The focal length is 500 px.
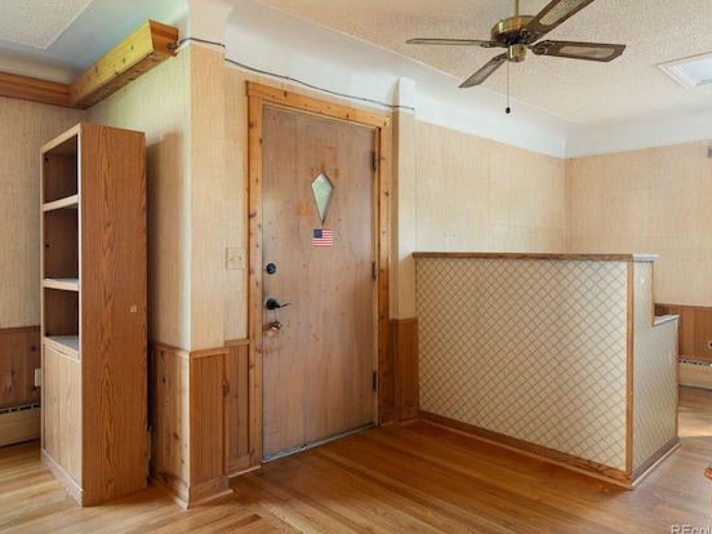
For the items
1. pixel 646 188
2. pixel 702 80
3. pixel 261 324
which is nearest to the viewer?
pixel 261 324

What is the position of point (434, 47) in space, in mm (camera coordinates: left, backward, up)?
(-504, -3233, 1426)

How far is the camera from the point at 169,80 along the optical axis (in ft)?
8.91

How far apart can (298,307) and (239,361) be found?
55cm

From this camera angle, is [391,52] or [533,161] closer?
[391,52]

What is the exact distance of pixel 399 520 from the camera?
244 centimetres

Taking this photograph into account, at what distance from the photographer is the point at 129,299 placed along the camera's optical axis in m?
2.69

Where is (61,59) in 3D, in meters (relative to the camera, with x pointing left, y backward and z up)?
(1.95, -3.22, 1.37)

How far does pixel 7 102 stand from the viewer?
3277mm

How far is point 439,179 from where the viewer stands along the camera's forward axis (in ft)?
14.3

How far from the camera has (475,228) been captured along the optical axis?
187 inches

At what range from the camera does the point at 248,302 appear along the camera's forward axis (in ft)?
9.76

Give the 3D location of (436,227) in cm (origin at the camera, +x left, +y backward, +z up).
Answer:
(-70, -432, 34)

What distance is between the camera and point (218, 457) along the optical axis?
269cm

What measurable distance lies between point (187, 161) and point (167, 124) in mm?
325

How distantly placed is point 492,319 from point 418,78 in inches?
75.5

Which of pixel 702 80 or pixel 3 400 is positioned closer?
pixel 3 400

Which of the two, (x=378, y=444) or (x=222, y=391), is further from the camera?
(x=378, y=444)

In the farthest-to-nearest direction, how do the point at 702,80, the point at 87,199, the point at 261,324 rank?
the point at 702,80
the point at 261,324
the point at 87,199

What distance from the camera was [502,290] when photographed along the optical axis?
344 centimetres

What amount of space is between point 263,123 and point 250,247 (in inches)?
30.7

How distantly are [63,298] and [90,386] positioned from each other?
903mm

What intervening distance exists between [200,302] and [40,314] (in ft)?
5.02
